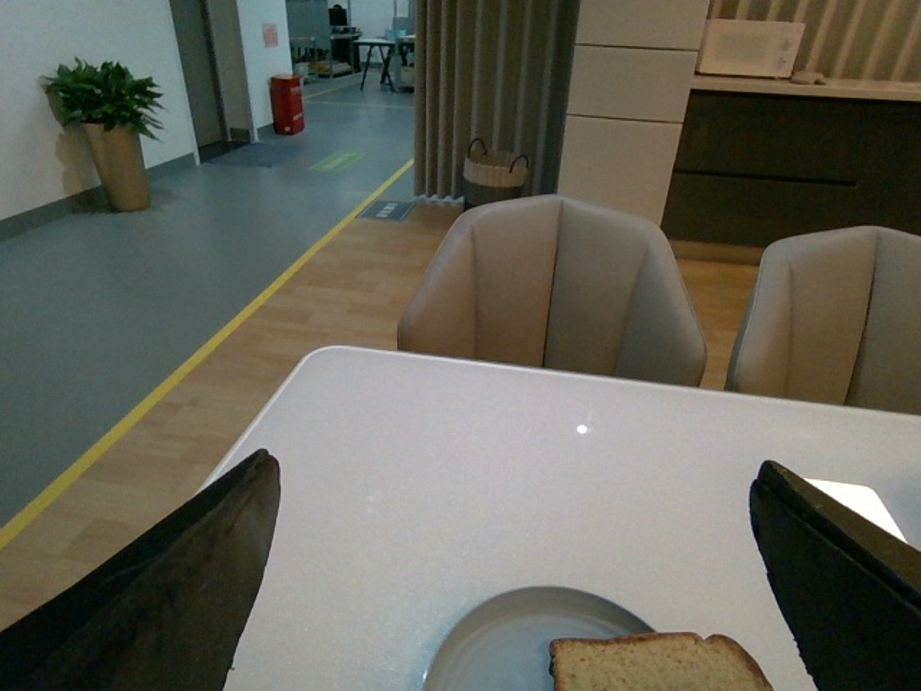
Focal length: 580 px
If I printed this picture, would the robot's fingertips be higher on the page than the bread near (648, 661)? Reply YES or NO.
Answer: YES.
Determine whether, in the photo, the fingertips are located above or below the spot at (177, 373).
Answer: Below.
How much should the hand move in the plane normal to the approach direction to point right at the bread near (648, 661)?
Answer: Right 12.8 cm, down 33.0 cm.
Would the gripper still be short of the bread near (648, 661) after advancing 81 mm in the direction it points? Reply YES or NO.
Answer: YES.
